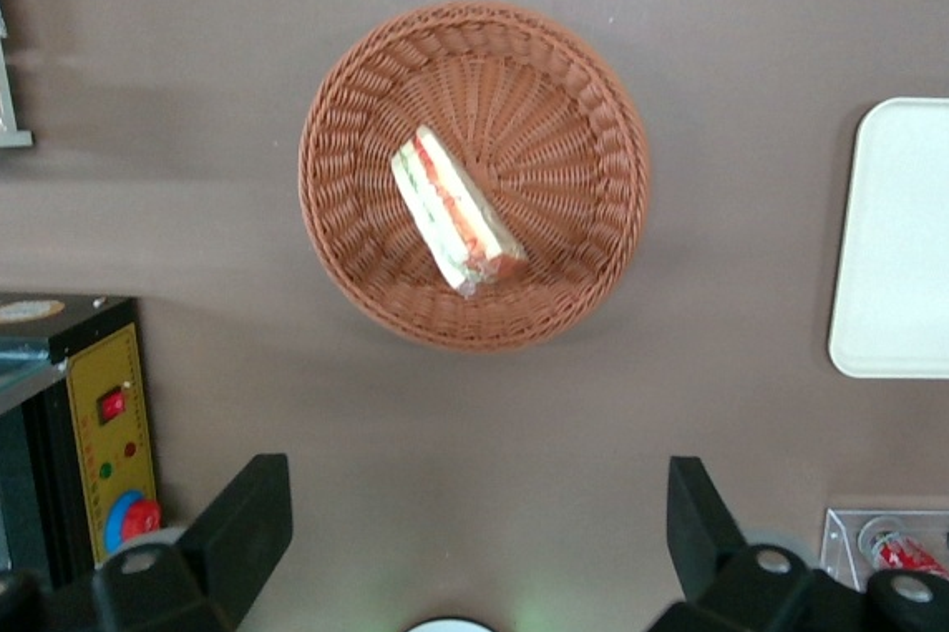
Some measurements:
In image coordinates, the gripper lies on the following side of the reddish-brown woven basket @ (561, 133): left.
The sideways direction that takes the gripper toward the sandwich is left.
